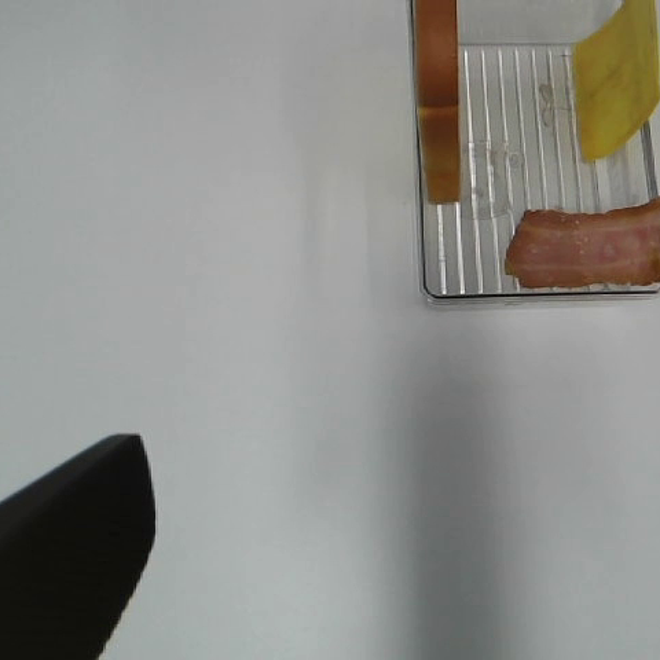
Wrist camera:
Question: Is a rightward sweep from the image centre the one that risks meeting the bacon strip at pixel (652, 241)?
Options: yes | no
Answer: yes

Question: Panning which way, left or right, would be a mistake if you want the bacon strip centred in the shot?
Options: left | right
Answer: left

